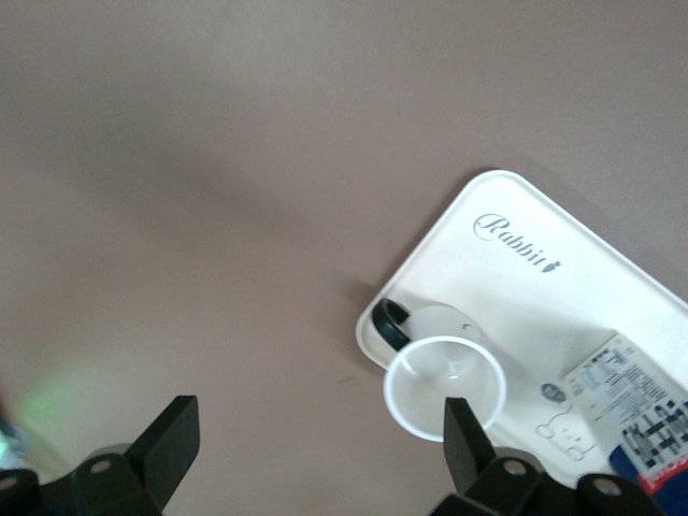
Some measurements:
estimated depth of the surface at x=431, y=301:
405 mm
camera-to-milk at x=635, y=414 distance:
314 mm
far object the surface at x=364, y=383 vs the surface at x=135, y=467:
The surface at x=364, y=383
the surface at x=488, y=227 depth:
381 mm
the surface at x=610, y=255 observed depth:
375 mm
estimated 3D distance, the milk at x=635, y=414 to the surface at x=610, y=255:
138 mm
distance from camera to the surface at x=356, y=378:
440 mm
